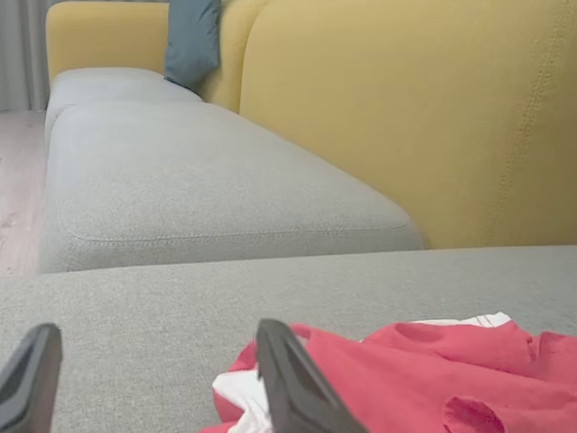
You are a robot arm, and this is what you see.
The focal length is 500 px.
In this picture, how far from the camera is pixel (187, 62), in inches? 76.4
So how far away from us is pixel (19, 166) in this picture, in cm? 208.0
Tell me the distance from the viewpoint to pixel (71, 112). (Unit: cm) 138.5
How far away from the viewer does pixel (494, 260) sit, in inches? 23.0
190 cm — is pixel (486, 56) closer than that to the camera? Yes.
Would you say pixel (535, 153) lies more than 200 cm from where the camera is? No.
